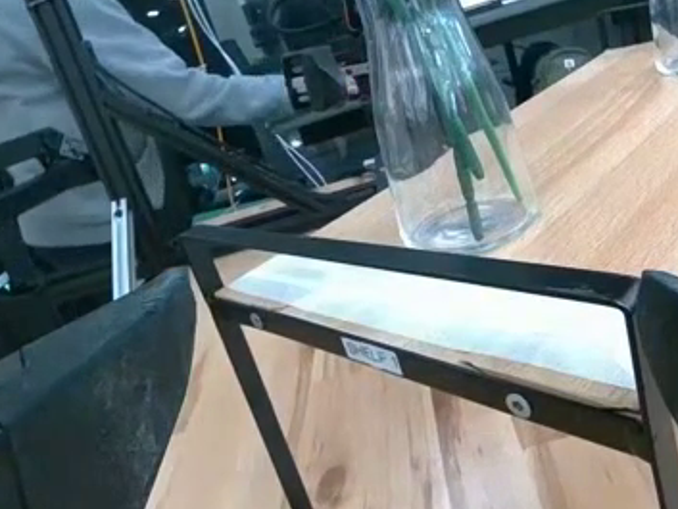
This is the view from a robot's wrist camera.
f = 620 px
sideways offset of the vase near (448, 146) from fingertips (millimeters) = 20 to the right
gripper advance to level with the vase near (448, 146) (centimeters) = 13.7
